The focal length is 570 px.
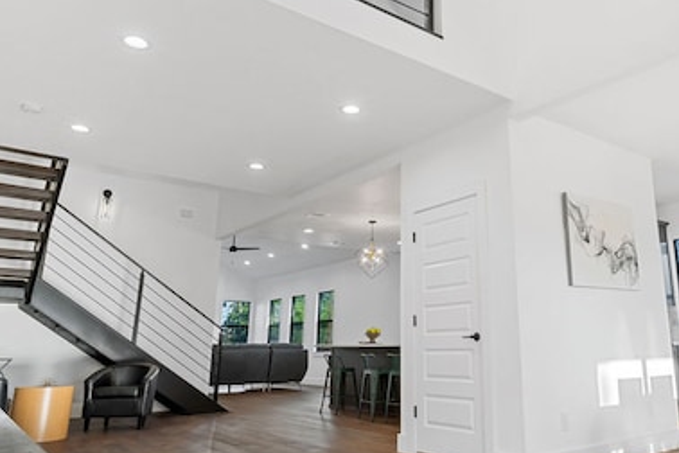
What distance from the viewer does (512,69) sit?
432 cm

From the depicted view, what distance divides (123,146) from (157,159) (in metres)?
0.41

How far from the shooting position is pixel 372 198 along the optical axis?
701cm

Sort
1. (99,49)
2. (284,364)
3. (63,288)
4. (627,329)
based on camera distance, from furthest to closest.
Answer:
1. (284,364)
2. (63,288)
3. (627,329)
4. (99,49)

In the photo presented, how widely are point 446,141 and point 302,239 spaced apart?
5.24m

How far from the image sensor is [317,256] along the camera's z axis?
13150 mm

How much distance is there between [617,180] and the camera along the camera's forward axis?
16.8 ft

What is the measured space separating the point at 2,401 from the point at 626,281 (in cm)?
513

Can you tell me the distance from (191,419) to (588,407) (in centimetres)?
498

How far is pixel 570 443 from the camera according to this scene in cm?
417

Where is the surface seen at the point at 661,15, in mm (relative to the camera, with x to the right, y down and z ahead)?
(2018, -1323, 3282)

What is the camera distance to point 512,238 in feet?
13.7

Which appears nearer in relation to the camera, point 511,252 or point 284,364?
point 511,252

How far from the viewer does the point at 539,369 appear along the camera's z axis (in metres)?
4.11

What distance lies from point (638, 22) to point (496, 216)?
5.58 feet

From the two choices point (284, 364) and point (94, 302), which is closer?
point (94, 302)

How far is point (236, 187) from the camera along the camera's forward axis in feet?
23.9

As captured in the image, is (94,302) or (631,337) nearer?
(631,337)

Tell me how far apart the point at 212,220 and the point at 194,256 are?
63 cm

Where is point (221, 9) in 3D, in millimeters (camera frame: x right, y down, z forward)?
(-678, -1281, 3429)

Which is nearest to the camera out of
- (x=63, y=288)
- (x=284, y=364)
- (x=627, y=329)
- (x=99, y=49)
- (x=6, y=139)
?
(x=99, y=49)

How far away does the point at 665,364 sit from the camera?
16.5 ft

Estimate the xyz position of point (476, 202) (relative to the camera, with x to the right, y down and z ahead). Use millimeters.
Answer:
(1122, -199, 4521)
